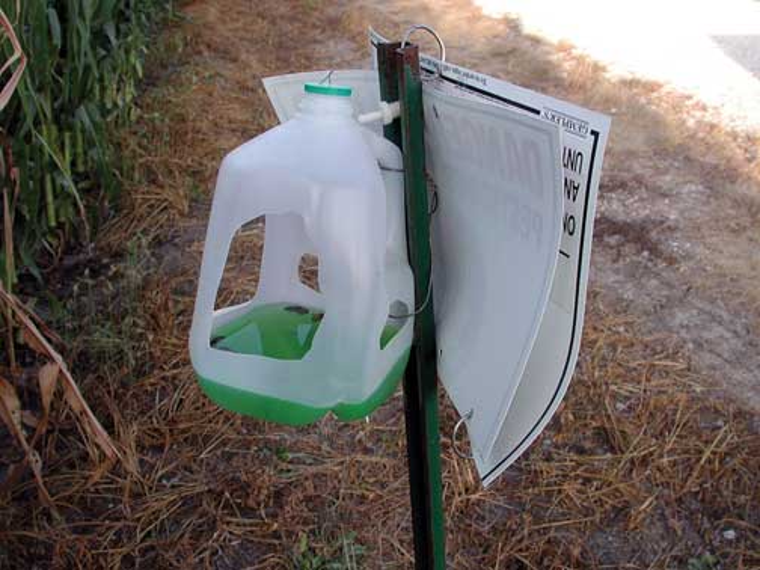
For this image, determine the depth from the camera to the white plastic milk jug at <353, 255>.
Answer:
It's roughly 88.1cm from the lens.
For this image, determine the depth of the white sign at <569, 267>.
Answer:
It's roughly 83.3cm from the lens.
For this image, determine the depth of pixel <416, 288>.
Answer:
It's roughly 95.4cm from the lens.
